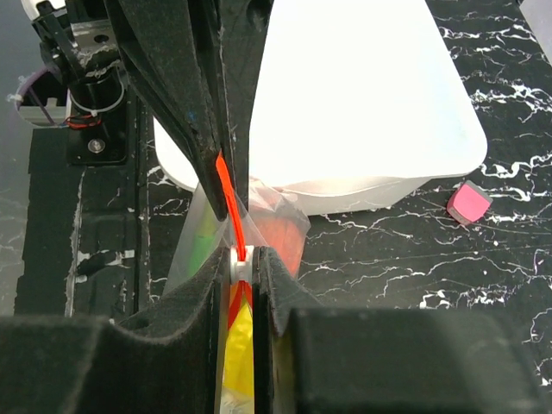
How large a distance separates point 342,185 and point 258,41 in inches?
8.95

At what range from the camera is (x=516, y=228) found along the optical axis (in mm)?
517

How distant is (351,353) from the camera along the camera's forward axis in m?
0.033

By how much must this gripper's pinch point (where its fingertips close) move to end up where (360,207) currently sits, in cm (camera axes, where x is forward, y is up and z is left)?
(30.4, 1.8, -11.4)

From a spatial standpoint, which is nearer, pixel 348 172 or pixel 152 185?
pixel 348 172

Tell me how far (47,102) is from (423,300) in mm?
530

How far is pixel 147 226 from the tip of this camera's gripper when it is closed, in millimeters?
309

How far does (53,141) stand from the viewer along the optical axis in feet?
1.468

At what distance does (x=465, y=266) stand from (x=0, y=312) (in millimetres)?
530

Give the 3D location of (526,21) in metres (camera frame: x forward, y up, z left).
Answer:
(0.724, 0.354, -0.477)

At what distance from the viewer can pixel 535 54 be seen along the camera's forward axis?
0.685 meters

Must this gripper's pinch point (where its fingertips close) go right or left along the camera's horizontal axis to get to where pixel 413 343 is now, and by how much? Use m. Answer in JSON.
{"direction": "right", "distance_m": 0.026}

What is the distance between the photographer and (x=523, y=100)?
62.9 centimetres

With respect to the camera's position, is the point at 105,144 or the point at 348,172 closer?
the point at 348,172

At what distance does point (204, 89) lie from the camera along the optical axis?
126mm

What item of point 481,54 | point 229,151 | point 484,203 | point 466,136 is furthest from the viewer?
point 481,54

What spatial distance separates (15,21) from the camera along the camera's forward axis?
51.5cm

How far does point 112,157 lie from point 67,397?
1.515 feet

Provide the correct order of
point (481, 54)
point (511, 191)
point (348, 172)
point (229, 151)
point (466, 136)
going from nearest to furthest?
point (229, 151) → point (348, 172) → point (466, 136) → point (511, 191) → point (481, 54)

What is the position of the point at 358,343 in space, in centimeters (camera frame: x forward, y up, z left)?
(3.3, -1.2, -0.7)

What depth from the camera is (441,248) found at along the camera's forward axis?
1.585 ft

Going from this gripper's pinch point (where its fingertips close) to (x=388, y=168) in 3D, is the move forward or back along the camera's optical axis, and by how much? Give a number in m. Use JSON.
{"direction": "forward", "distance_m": 0.191}

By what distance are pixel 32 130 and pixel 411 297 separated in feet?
1.656

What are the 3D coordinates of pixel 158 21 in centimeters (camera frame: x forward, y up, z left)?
(10.6, 5.4, 3.4)

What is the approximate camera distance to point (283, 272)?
0.371 ft

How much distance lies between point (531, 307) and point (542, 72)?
44.0 centimetres

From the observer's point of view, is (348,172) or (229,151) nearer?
(229,151)
